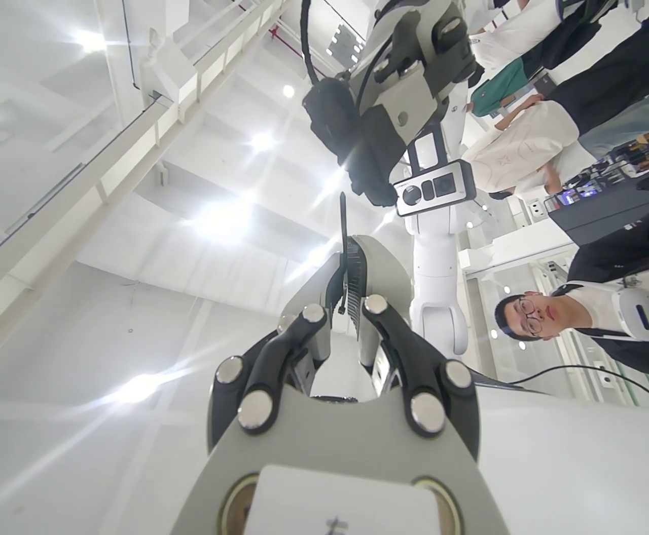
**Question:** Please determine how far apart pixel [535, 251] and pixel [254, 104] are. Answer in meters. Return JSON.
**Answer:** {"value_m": 7.973}

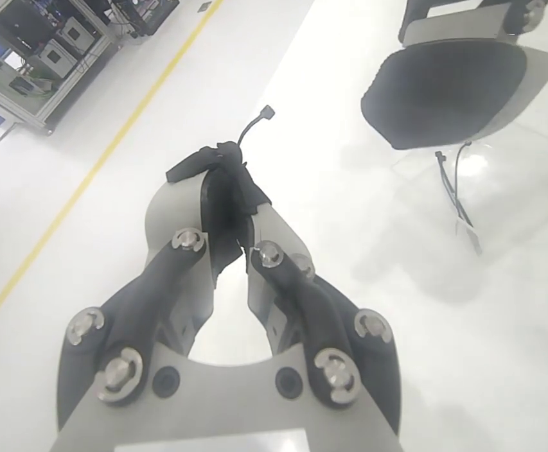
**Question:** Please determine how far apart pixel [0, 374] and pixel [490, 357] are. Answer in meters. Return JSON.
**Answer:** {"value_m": 2.039}

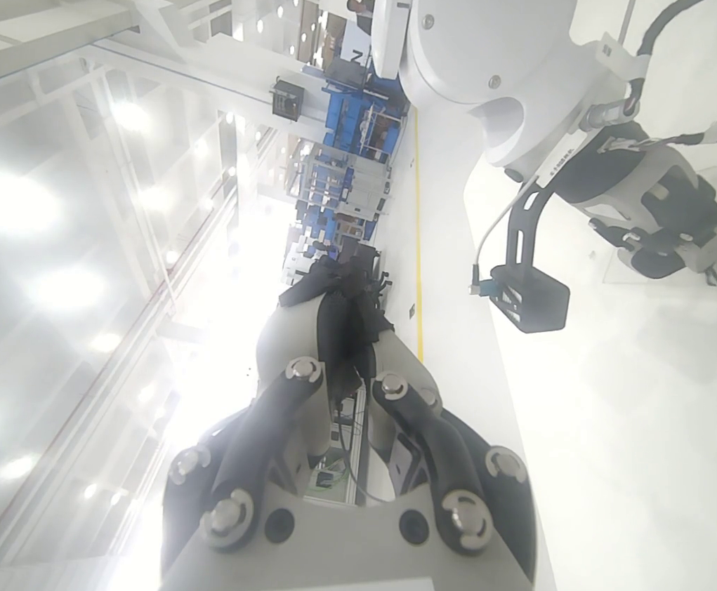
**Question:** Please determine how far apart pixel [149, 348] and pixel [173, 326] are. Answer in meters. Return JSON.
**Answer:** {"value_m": 0.549}

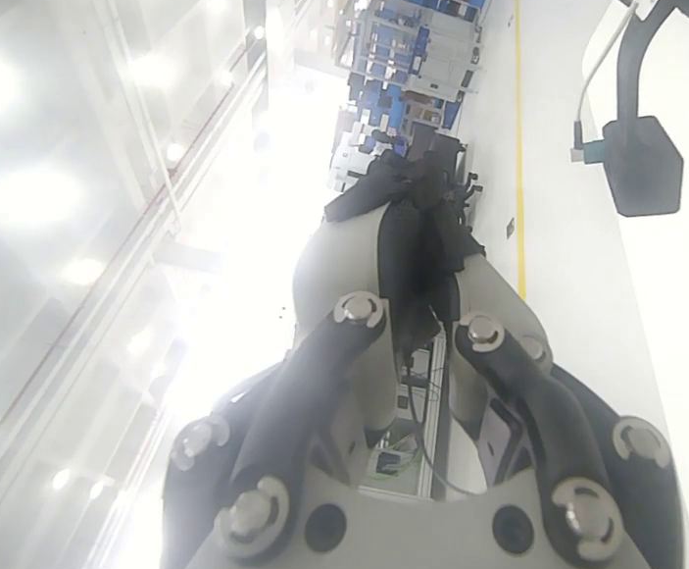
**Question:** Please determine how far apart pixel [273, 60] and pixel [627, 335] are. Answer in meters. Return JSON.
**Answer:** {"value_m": 6.365}

